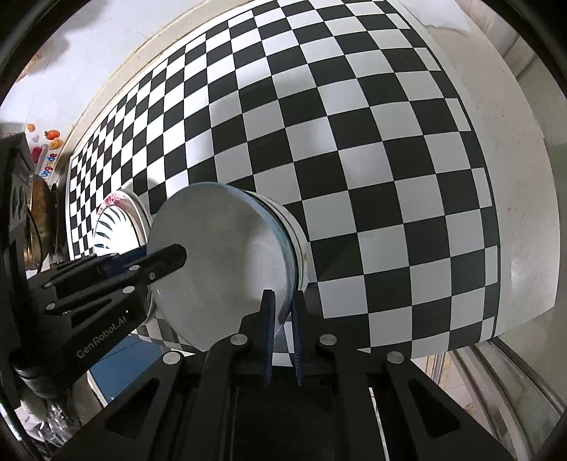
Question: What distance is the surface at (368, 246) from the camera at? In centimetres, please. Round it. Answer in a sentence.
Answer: From the viewpoint of this photo, the surface at (368, 246) is 18 centimetres away.

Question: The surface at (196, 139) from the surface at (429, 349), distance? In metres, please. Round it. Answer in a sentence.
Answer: The surface at (429, 349) lies at a distance from the surface at (196, 139) of about 0.36 metres.

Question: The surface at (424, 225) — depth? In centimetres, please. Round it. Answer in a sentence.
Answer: Looking through the camera, the surface at (424, 225) is about 16 centimetres away.

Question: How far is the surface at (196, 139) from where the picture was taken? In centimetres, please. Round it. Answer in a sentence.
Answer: In this image, the depth of the surface at (196, 139) is roughly 24 centimetres.

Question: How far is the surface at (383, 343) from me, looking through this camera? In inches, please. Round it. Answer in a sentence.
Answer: The depth of the surface at (383, 343) is 7 inches.

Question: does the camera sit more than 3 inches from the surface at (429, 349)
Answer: Yes

